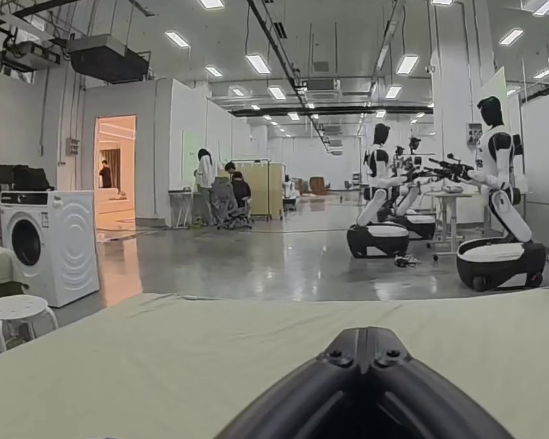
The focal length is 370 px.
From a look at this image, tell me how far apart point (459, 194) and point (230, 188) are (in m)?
4.598

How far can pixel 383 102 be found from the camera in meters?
7.927

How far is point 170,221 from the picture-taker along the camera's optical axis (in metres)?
7.547

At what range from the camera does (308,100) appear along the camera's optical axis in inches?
329.76

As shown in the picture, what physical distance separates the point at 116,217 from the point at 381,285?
638.9 centimetres

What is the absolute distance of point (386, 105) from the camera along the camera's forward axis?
788.8cm

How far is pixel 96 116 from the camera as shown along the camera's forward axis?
7.618 m

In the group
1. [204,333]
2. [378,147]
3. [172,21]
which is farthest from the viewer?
[172,21]

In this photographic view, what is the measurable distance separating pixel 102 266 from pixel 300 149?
17.129ft

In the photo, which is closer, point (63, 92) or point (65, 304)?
point (65, 304)

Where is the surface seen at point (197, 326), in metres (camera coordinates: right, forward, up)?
(-0.242, 1.092, -0.321)

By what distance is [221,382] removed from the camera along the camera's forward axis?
74.4 centimetres

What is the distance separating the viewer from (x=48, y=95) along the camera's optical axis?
22.677 feet

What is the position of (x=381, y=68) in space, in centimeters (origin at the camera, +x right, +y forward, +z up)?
(241.2, 782.2, 352.1)

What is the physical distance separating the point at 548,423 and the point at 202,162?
753.8 cm

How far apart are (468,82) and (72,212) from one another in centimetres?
630.0

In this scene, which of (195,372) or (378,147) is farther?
(378,147)

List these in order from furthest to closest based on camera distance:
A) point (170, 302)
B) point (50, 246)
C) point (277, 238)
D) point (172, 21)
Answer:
1. point (172, 21)
2. point (277, 238)
3. point (50, 246)
4. point (170, 302)

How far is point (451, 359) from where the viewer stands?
28.99 inches

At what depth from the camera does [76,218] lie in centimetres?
270.7

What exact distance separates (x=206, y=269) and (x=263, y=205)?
3.768 meters

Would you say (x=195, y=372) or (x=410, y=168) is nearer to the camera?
(x=195, y=372)

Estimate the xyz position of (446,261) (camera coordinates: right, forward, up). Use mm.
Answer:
(1822, 3655, -496)
